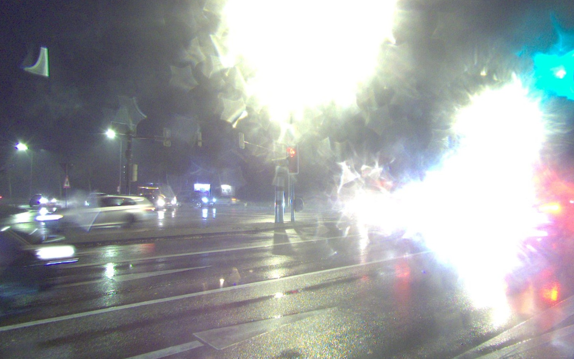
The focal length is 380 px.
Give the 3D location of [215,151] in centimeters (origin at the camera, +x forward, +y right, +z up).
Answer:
(5425, -1025, 391)

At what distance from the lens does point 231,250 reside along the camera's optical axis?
8817 mm

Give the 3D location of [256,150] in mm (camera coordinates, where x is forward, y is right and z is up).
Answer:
(49255, -3988, 3625)

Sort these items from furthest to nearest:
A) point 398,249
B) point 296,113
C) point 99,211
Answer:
point 296,113, point 99,211, point 398,249

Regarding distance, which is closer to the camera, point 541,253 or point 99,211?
point 541,253

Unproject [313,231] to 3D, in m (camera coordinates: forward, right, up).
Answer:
(13.35, 0.90, -1.75)

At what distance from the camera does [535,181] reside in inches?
405

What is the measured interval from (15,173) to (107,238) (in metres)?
30.6

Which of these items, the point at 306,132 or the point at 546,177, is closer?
the point at 546,177

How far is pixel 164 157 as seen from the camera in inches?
2336

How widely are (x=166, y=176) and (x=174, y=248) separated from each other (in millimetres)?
53134

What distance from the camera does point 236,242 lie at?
34.1 ft

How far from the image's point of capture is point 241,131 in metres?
33.4

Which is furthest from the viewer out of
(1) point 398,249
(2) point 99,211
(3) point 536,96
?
(2) point 99,211

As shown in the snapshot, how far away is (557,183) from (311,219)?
9572mm

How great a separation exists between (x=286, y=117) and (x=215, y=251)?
9.94 meters

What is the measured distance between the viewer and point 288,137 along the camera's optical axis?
57.4 feet

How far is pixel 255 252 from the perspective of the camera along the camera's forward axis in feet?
28.9

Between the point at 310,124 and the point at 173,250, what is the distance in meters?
10.2

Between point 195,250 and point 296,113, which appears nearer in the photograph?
point 195,250

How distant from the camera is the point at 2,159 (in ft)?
107

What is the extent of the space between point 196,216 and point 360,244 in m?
12.7

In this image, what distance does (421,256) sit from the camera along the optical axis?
28.4 feet
